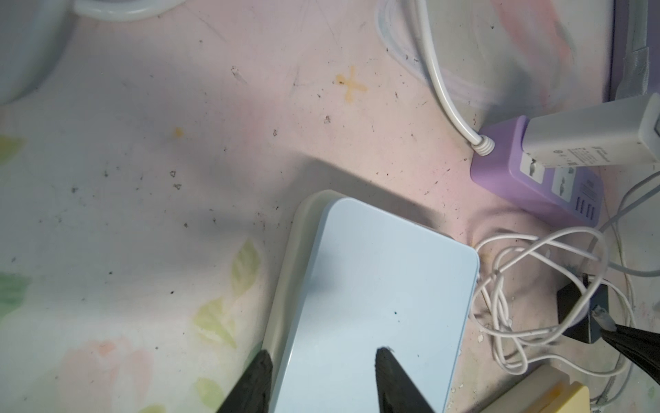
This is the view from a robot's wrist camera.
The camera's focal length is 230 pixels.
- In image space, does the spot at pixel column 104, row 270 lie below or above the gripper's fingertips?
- Above.
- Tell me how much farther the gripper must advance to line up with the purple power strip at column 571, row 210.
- 5.2 in.
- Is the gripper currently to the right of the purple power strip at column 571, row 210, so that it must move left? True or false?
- False.
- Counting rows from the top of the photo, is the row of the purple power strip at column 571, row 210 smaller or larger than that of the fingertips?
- Smaller.
